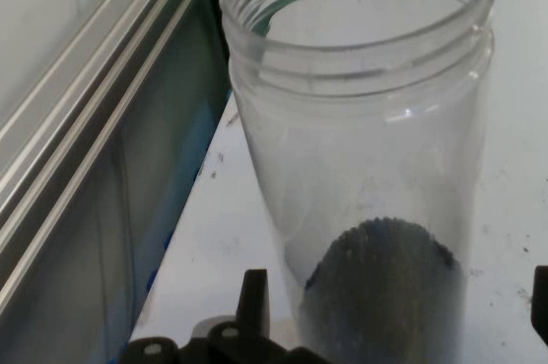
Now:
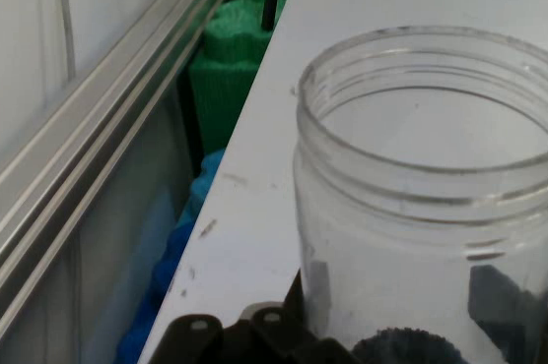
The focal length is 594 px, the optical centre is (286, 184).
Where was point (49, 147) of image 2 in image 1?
[85, 52]
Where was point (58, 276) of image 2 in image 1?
[107, 181]
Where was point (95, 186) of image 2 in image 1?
[131, 90]
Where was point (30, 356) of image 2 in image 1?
[87, 252]
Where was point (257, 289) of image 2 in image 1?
hidden
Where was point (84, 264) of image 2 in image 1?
[130, 170]
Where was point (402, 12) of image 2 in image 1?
out of view
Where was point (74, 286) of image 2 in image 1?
[123, 191]
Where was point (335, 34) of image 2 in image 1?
out of view
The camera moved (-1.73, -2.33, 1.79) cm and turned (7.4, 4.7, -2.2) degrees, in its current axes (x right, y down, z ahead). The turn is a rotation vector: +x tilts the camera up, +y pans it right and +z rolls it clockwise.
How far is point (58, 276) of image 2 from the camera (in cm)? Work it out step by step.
Match in image 1: (107, 181)
Lens distortion: small
Corrected for the turn = (107, 181) rotated by (-7.4, -4.7, 2.2) degrees = (50, 251)
Shift in y = 251 - 276 = -25 px
Pixels from centre = 251 - 184 = 67 px
Depth = (focal length * move down - pixels from centre * move ahead) / shift = (594 * (-2.33) - 67 * 1.79) / (-25) = (-1384.02 - 119.93) / (-25) = -1503.95 / (-25) = 60.2 cm
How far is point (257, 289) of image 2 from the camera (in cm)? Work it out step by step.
Match in image 1: hidden, so can't triangulate
Depth ≈ 34.1 cm
